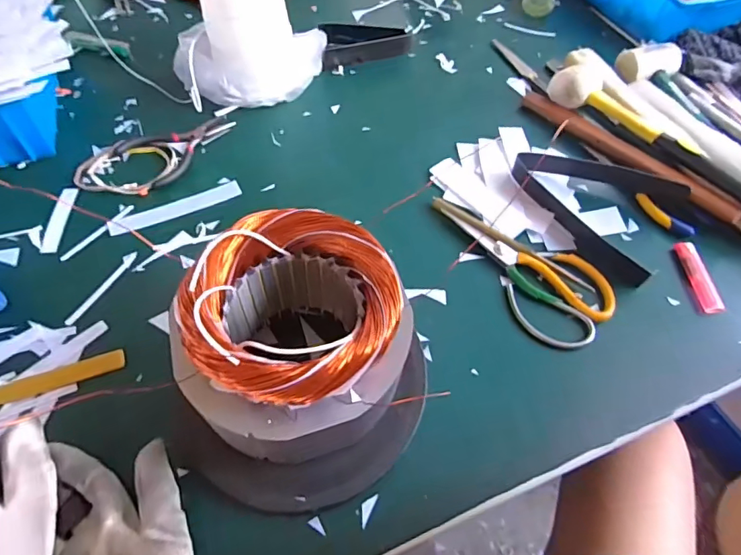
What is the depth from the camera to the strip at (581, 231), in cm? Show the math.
Edges: (530, 152), (676, 204)
Actual size parallel to the image plane ~ 16.8 cm
Apparent size = sqrt((676 - 530)**2 + (204 - 152)**2) = 155 px
Focal length ~ 480 px
Distance from the camera = focal length * actual size / apparent size = 480 * 16.8 / 155 = 52.0 cm
